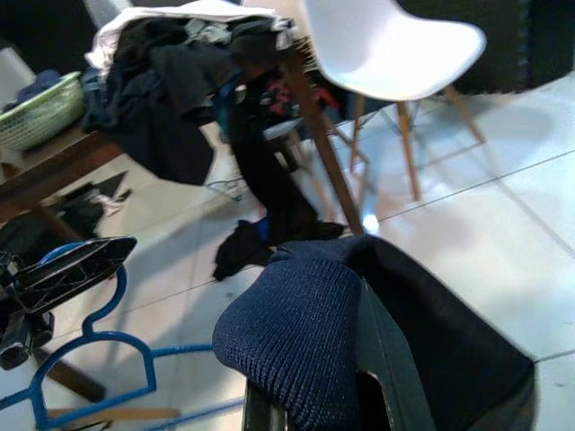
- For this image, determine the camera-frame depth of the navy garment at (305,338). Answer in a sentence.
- The depth is 6.7 centimetres.
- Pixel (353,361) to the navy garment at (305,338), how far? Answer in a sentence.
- It comes to 1.0 centimetres.
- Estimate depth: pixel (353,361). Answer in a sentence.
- Pixel (353,361) sits about 6.7 centimetres away.
